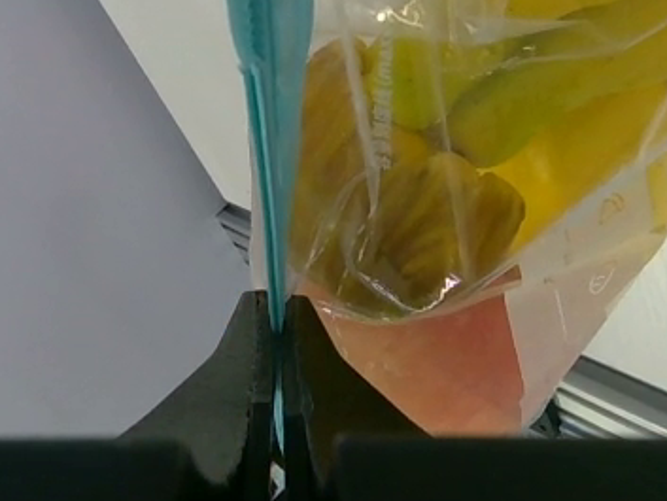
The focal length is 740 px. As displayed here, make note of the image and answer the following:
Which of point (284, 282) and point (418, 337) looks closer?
point (284, 282)

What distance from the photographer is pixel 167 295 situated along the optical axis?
797 millimetres

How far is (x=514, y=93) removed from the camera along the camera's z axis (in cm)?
16.6

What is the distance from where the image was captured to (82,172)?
0.69 metres

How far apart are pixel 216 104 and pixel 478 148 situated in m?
0.45

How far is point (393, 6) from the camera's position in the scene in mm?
151

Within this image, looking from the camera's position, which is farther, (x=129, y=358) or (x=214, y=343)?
(x=214, y=343)

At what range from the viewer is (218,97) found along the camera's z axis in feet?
1.88

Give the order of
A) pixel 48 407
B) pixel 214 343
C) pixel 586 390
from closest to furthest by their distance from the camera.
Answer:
1. pixel 586 390
2. pixel 48 407
3. pixel 214 343

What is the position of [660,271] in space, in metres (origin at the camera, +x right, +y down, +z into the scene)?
(0.153, 0.009, 0.356)

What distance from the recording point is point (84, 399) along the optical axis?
0.76 m

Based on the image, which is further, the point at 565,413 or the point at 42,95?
the point at 42,95

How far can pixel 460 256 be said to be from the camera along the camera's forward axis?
15.7cm

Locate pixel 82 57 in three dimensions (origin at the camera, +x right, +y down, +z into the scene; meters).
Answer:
(-0.229, -0.176, 0.653)

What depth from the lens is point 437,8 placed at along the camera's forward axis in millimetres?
156

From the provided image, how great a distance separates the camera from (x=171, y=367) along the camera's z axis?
2.725 ft

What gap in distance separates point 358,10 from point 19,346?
64.5cm

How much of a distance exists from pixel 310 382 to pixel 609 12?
0.13 m

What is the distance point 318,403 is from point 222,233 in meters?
0.74

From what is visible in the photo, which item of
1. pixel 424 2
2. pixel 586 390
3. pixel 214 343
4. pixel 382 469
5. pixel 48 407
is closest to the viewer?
pixel 382 469

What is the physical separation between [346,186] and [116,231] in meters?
0.62

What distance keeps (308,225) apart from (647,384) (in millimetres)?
358

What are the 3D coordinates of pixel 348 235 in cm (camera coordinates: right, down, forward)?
(0.3, -0.3, 15.1)
